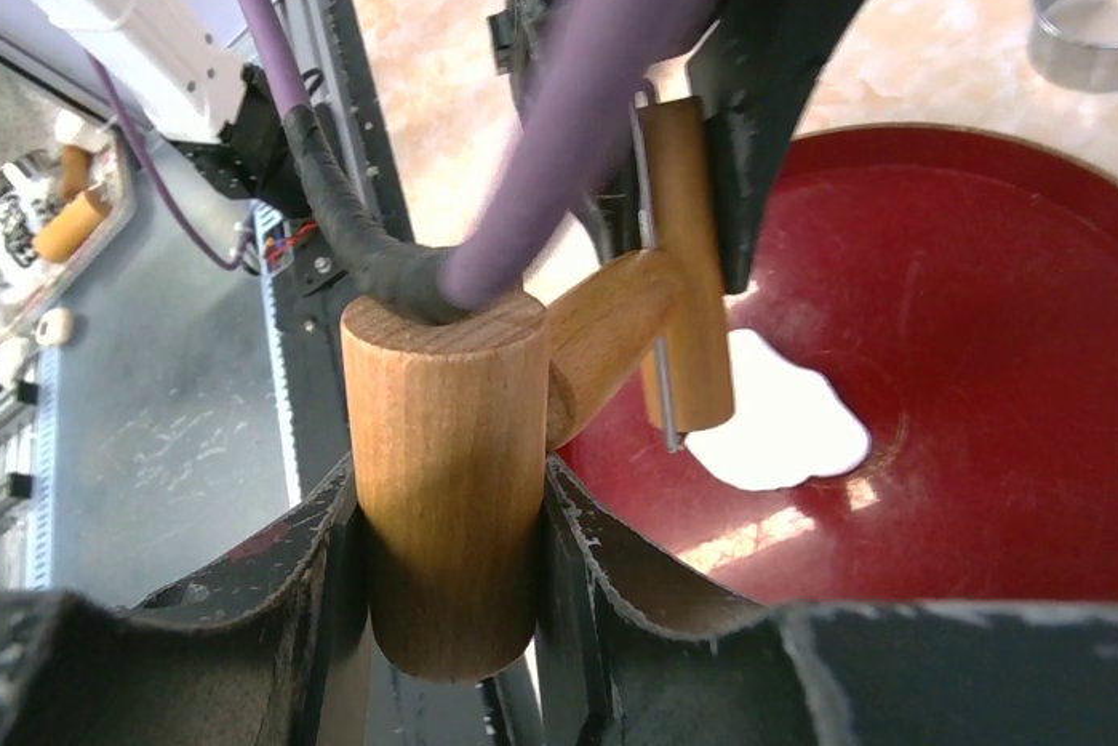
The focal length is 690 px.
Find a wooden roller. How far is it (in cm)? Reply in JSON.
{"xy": [443, 381], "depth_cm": 9.5}
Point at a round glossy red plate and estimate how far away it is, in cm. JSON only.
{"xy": [952, 274], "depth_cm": 33.3}
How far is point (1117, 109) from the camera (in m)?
0.319
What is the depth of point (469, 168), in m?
0.541
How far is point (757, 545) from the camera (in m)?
0.346
